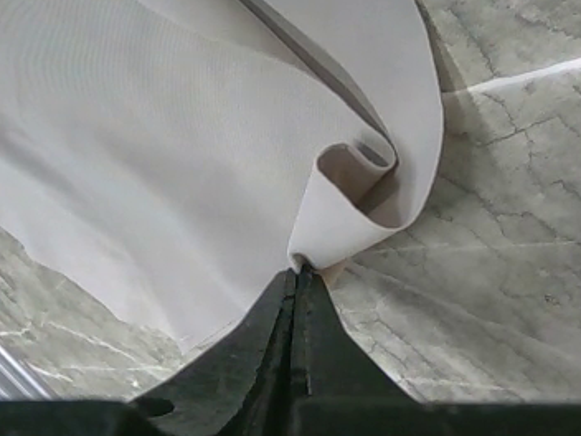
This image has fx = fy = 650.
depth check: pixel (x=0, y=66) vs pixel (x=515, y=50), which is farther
pixel (x=0, y=66)
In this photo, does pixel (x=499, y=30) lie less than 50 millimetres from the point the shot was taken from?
no
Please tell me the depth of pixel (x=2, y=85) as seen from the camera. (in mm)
193
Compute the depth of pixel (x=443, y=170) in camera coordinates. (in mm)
130
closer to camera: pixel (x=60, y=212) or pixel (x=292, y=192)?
pixel (x=292, y=192)
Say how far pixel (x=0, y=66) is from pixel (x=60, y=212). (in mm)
51
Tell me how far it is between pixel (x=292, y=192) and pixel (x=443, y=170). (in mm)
37
